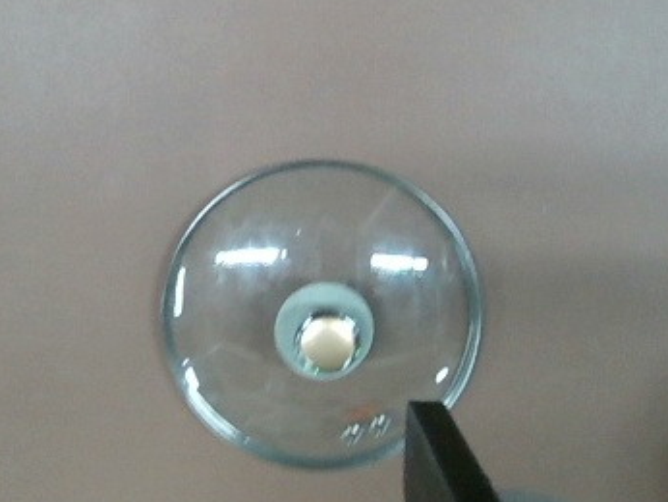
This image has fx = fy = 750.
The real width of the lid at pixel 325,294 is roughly 0.240 m.
